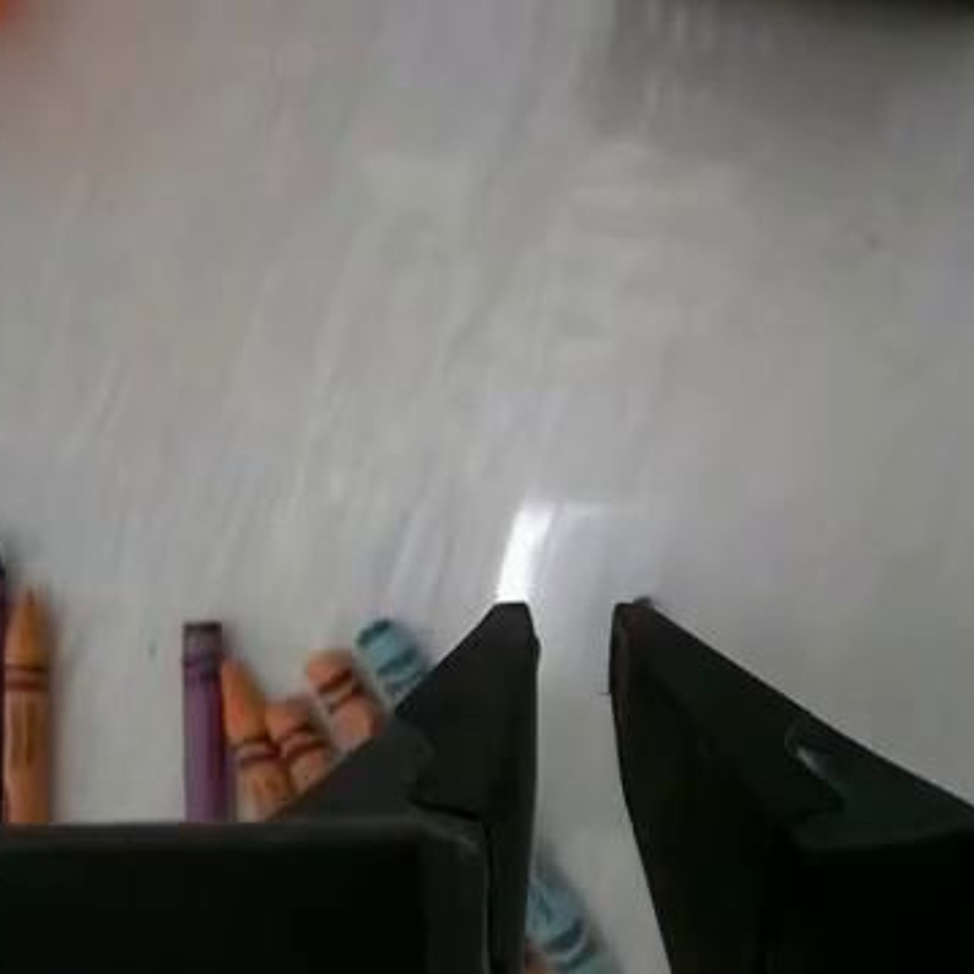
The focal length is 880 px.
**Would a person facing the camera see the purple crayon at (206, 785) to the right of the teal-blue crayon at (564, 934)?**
Yes.

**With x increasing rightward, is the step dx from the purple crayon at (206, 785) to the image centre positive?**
Yes.

